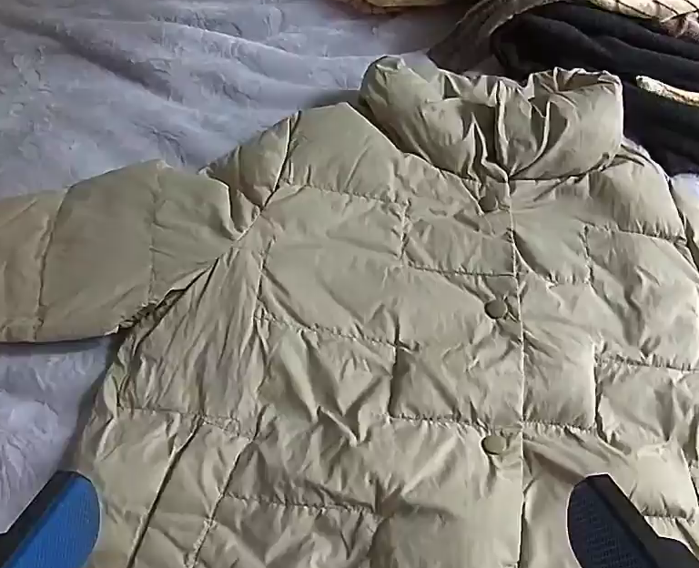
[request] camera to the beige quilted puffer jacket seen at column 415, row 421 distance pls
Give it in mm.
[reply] 326 mm
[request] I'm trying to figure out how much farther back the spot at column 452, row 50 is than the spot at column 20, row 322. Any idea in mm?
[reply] 197 mm
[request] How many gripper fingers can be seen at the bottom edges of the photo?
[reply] There are two gripper fingers.
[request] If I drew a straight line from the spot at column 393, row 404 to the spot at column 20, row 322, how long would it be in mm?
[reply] 271 mm
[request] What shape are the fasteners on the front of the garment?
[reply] They are round.
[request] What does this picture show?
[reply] A beige quilted puffer jacket lies spread out on a light greyish bed covering, with some dark and cream fabric at the upper right and two gripper fingers at the lower edges.
